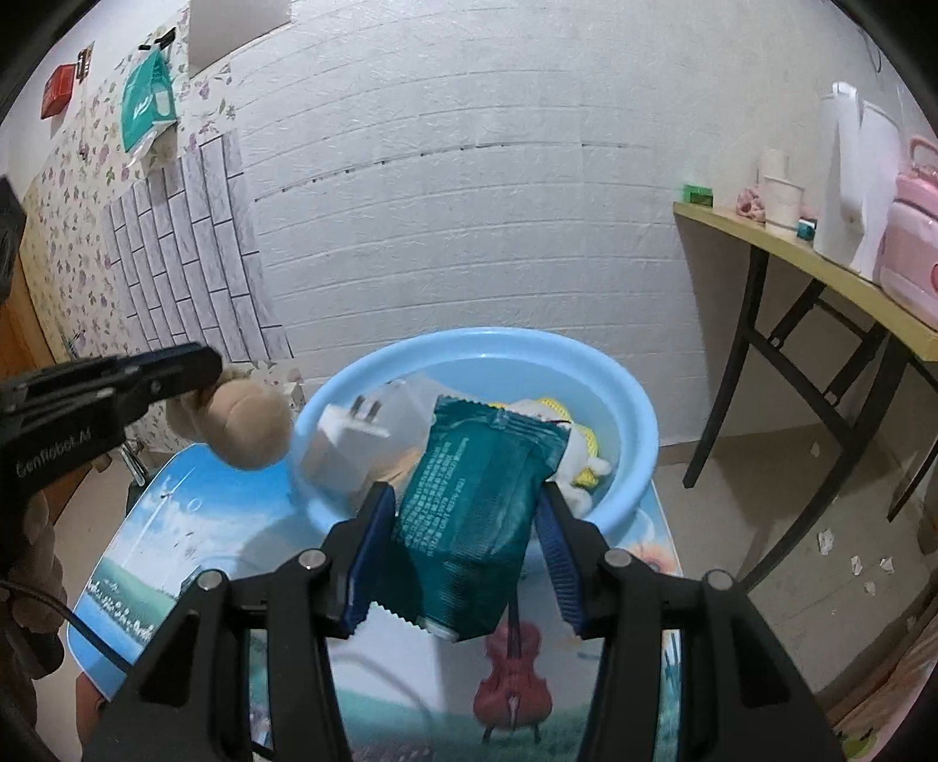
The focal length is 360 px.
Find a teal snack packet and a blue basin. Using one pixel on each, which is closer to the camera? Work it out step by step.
Teal snack packet: pixel (475, 504), depth: about 10.1 cm
Blue basin: pixel (634, 411), depth: about 22.4 cm
Comparison: 10.1 < 22.4
Answer: teal snack packet
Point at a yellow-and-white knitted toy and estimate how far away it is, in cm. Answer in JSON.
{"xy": [578, 443], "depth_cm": 23.7}
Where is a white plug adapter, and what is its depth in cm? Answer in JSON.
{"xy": [352, 437], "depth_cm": 19.0}
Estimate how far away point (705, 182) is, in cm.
50.8
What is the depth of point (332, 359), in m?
0.813
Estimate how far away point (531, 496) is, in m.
0.105
